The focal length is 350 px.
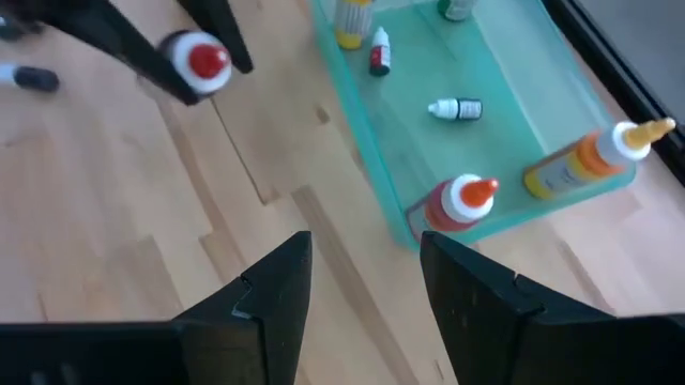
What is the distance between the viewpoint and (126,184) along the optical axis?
11.19 inches

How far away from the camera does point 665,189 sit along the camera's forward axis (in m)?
0.330

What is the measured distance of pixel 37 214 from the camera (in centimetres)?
27.2

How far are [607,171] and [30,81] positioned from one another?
0.452 metres

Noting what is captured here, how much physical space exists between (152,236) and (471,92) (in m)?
0.314

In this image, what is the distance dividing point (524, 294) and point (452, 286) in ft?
0.076

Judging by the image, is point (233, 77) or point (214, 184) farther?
point (233, 77)

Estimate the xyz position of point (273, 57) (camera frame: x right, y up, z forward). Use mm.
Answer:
(-63, 127, 328)

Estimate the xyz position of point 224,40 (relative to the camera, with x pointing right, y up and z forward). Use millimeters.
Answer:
(-53, 69, 159)

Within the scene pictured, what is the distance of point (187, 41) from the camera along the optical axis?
0.493 ft

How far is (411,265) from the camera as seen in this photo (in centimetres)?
28.7

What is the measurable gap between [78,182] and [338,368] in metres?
0.256

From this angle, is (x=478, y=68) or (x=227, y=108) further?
(x=478, y=68)

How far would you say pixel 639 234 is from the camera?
1.031 ft

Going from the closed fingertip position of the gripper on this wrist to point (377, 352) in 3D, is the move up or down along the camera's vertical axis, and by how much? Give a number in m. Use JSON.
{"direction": "down", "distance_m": 0.106}

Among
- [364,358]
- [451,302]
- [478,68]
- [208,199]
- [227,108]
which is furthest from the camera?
[478,68]

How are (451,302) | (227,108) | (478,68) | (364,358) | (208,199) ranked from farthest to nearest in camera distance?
(478,68)
(227,108)
(208,199)
(364,358)
(451,302)

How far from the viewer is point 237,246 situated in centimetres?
27.9

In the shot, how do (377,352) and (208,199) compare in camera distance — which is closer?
(377,352)

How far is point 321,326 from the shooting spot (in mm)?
268

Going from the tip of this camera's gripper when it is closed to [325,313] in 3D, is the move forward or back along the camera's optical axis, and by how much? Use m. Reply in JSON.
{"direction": "forward", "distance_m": 0.162}

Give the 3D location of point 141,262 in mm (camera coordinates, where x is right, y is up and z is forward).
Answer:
(-154, -56, 269)

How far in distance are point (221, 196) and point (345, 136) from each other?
119 millimetres

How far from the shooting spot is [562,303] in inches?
2.54

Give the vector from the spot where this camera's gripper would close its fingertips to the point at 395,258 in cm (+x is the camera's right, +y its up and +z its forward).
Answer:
(3.5, -3.7, 17.8)

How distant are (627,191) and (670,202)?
4.3 cm

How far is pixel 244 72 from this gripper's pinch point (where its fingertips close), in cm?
11.5
